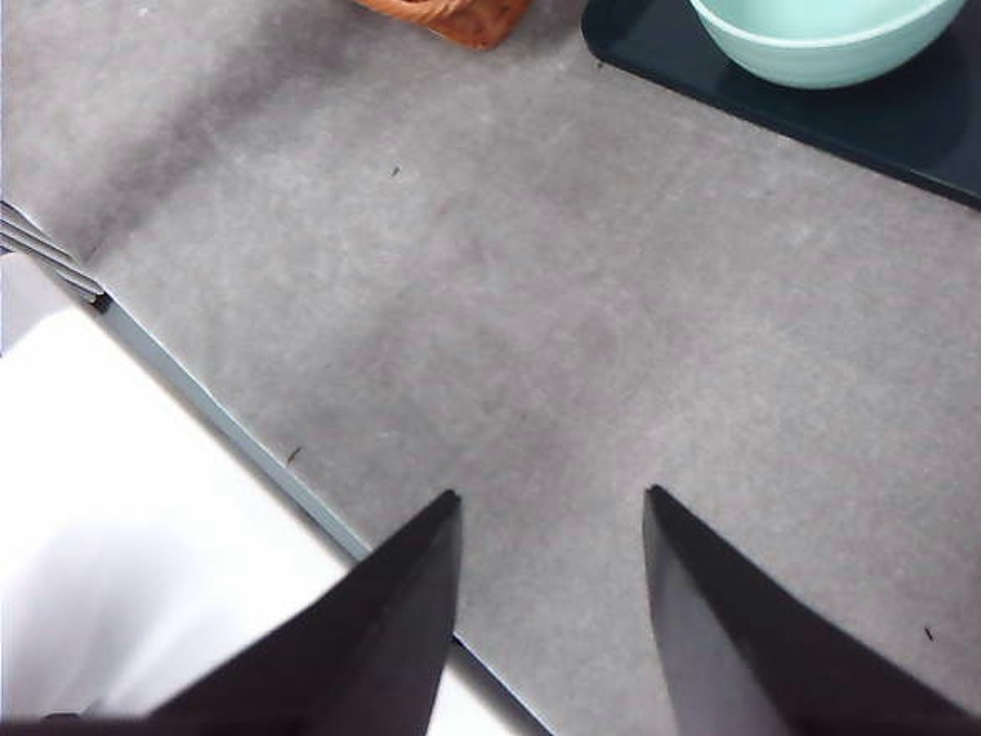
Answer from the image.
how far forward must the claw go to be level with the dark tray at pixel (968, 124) About 8.3 inches
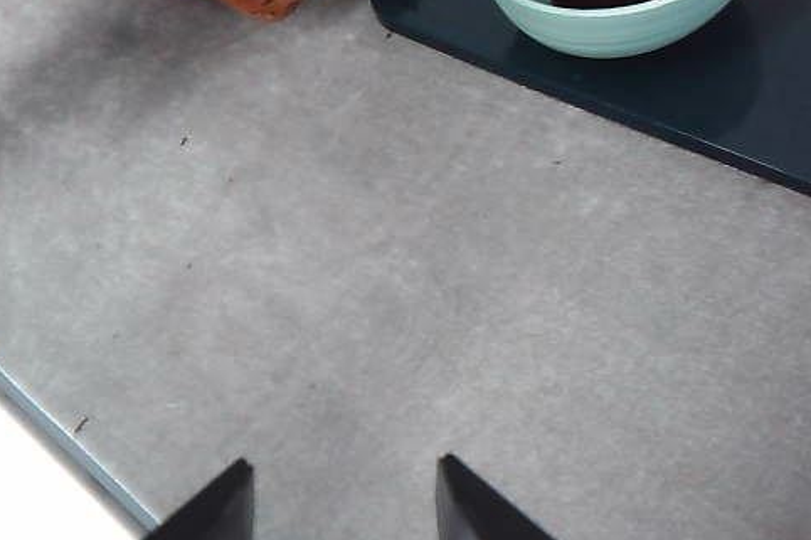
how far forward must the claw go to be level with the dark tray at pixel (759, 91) About 8.3 inches
